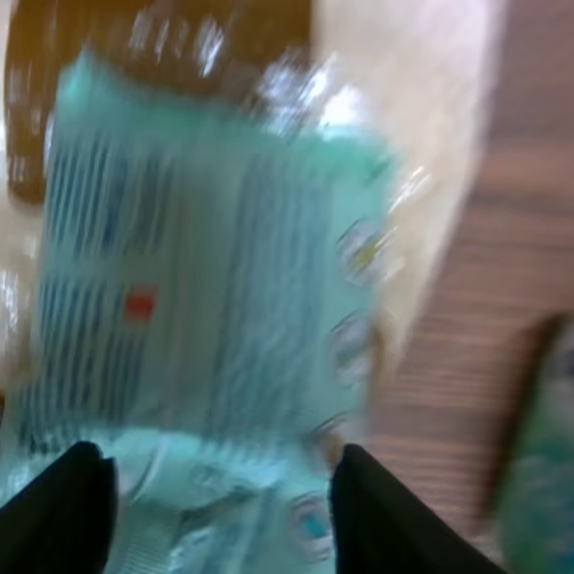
The teal pack seen at (214, 262) appears at a camera distance of 4.7 inches.
For the TCP to aim directly at the teal pack seen at (214, 262), the required in-plane correction is 0.1 inches right and 1.0 inches up.
